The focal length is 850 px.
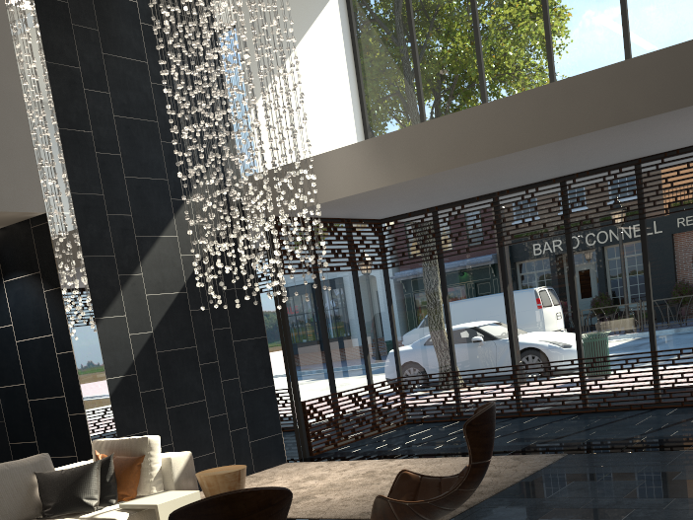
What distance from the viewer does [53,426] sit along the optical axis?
785 cm

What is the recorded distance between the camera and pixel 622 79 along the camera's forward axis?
7.78 metres

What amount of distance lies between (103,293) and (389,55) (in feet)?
18.2

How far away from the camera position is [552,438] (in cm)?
872

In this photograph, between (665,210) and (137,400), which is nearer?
(137,400)

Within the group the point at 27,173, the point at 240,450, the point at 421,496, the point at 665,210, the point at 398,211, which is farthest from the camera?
the point at 398,211

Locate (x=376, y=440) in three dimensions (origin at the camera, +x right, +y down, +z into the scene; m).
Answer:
(0.37, 2.23, 10.52)

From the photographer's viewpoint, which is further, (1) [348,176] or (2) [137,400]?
(1) [348,176]

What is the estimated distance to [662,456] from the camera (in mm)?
6984

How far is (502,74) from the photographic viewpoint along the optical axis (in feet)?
35.9

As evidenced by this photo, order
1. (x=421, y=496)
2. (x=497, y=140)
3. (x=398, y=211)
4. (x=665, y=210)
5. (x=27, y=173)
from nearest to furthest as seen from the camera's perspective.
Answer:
(x=421, y=496) → (x=27, y=173) → (x=497, y=140) → (x=665, y=210) → (x=398, y=211)

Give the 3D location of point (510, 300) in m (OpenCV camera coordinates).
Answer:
(2.05, 0.51, 10.87)

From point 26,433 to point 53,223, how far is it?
2062 mm

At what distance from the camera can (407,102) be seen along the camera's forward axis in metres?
11.7

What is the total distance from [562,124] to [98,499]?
16.9 feet

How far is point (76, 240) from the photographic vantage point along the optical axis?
7.90 metres

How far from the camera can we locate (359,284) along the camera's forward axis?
1131 centimetres

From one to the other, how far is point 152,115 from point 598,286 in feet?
17.4

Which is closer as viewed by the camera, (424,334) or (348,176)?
(348,176)

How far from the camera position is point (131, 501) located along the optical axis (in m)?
5.75

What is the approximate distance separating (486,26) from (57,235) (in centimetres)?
590

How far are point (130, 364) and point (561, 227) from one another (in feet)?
17.6

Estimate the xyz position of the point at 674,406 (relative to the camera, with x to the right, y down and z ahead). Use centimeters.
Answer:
(376, 164, 963)
